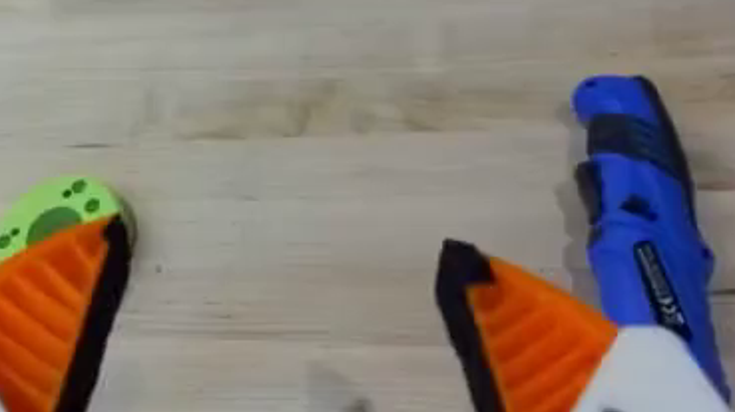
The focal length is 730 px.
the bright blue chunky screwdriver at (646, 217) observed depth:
0.373 meters.
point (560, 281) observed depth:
0.403 meters.
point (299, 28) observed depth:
0.513 meters.
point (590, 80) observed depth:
0.424 meters.
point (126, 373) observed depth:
0.404 meters.
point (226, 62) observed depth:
0.506 meters.
